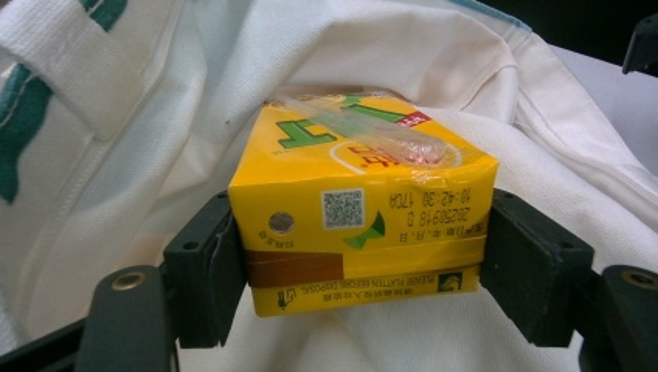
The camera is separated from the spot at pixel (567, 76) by 19.1 centimeters.
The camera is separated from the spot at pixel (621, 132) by 27.9 centimeters.
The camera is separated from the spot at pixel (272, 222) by 8.1 centimeters.
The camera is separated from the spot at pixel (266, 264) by 8.4 centimeters.
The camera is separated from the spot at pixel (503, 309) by 8.2 centimeters.
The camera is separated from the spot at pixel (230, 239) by 7.8 centimeters.
